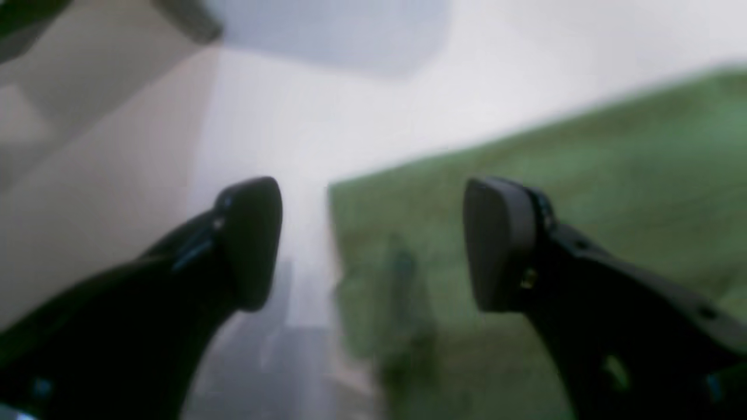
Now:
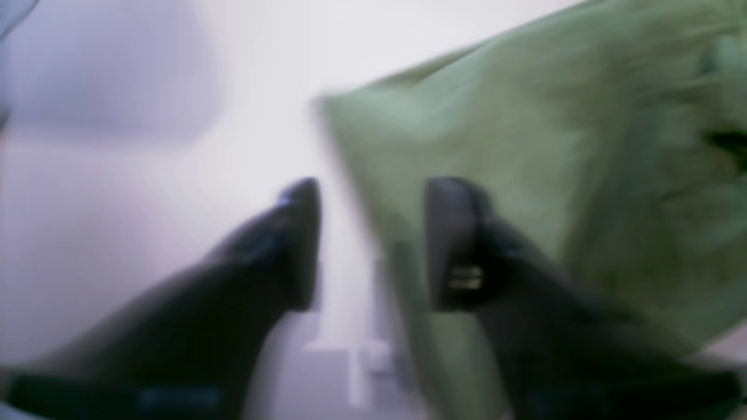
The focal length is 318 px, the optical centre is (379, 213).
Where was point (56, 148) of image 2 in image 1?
[240, 95]
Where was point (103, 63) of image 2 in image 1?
[290, 15]
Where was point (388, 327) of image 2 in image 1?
hidden
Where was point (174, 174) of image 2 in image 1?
[358, 132]
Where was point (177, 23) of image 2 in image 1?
out of view
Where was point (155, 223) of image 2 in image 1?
[336, 177]
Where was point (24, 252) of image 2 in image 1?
[204, 191]
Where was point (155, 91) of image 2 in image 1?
[343, 48]
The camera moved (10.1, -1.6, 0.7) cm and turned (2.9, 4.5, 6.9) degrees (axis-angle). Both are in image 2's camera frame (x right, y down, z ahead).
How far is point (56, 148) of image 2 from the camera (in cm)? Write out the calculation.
Match in image 1: (240, 95)
Lens distortion: small
Without the rotation = (240, 95) rotated by (-2.9, -4.5, -6.9) degrees = (199, 128)
Shift in x = 199 − 56 = 143 px
Pixels from centre = 199 − 379 = -180 px
Depth = (focal length × move right − pixels from centre × move ahead) / shift = (318 × 10.1 − (-180) × 0.7) / 143 = (3211.8 − (-126)) / 143 = 3337.8 / 143 = 23.3 cm
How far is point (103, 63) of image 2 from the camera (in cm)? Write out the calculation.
Match in image 1: (290, 15)
Lens distortion: small
Without the rotation = (290, 15) rotated by (-2.9, -4.5, -6.9) degrees = (243, 45)
Shift in x = 243 − 103 = 140 px
Pixels from centre = 243 − 379 = -136 px
Depth = (focal length × move right − pixels from centre × move ahead) / shift = (318 × 10.1 − (-136) × 0.7) / 140 = (3211.8 − (-95.2)) / 140 = 3307 / 140 = 23.6 cm
